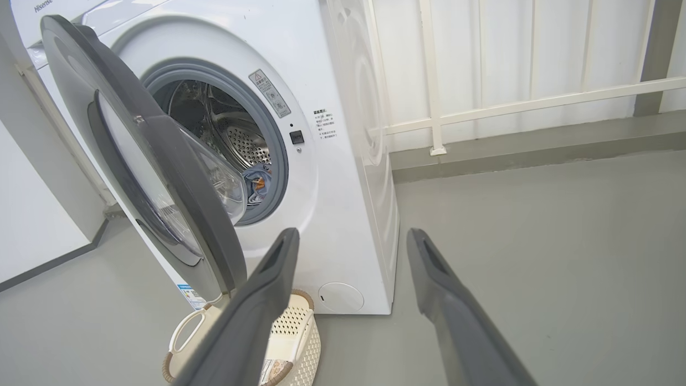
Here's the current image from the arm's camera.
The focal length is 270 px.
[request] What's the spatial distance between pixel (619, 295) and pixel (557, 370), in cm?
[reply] Close to 23.2cm.
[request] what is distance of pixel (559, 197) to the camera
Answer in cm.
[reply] Roughly 86.9cm.
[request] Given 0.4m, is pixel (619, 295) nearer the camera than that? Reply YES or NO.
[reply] NO
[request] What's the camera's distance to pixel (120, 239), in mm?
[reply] It's about 1477mm away.
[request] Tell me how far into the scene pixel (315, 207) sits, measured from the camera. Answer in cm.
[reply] Its depth is about 50.0cm.
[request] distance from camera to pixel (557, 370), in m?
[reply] Pixel (557, 370) sits about 0.442m away.
